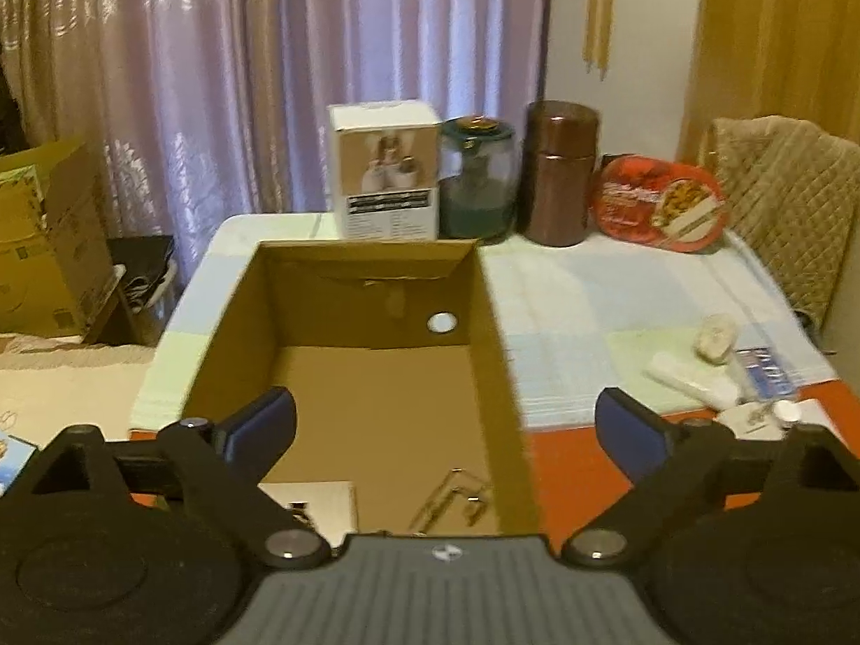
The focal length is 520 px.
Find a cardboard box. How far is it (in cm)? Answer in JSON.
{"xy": [384, 145], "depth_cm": 62.5}
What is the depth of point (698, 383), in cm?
47.8
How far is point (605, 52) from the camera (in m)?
1.055
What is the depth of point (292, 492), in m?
0.369
